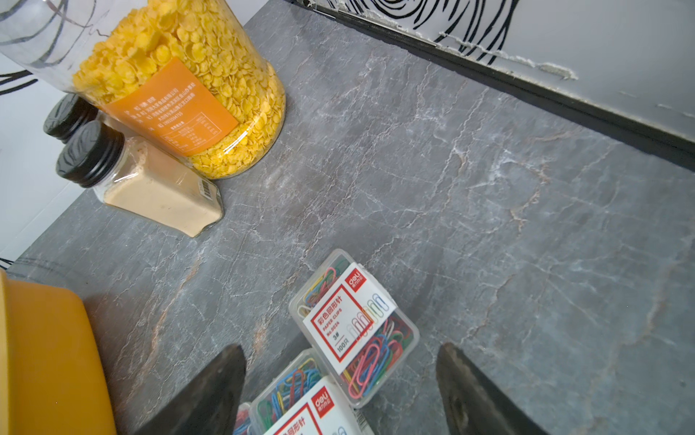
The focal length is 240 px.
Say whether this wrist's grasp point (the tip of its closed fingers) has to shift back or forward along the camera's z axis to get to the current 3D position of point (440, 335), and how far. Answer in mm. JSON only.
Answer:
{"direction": "forward", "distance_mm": 49}

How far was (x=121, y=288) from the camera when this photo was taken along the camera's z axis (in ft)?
0.85

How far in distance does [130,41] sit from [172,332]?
20.8cm

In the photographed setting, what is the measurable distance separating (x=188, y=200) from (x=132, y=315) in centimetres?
13.2

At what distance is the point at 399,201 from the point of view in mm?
183

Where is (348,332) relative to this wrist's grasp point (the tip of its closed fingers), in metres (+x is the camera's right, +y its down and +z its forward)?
(0.004, 0.010, 0.043)

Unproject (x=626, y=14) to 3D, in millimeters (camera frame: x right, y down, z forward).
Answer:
(185, -121, 157)

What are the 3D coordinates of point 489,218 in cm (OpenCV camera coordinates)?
(9.6, 0.1, 15.7)

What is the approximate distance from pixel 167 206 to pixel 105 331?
156 millimetres

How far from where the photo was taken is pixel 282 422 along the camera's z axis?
134 millimetres

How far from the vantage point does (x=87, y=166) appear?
0.511 ft

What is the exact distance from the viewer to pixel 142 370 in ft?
0.69

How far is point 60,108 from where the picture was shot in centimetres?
20.6

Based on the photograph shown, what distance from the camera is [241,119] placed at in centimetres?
21.2

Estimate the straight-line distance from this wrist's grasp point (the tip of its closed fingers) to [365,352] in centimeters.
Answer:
4.4

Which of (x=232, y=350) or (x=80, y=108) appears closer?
(x=232, y=350)

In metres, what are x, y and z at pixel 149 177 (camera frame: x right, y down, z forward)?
(-0.140, -0.027, 0.178)

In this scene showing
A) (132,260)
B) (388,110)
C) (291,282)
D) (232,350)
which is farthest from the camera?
(132,260)

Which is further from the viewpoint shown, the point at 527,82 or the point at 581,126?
the point at 527,82

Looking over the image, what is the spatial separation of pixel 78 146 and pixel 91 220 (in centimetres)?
24.0

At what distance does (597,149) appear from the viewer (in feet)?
0.49

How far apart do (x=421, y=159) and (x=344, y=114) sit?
0.09 m

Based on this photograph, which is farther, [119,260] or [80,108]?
[119,260]

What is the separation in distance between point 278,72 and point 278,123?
0.307ft

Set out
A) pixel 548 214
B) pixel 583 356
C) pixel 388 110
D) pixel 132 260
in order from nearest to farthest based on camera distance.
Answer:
pixel 583 356
pixel 548 214
pixel 388 110
pixel 132 260

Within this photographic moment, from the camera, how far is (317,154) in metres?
0.23

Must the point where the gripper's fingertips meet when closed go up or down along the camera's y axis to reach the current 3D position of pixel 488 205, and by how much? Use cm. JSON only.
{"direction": "up", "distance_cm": 5.7}
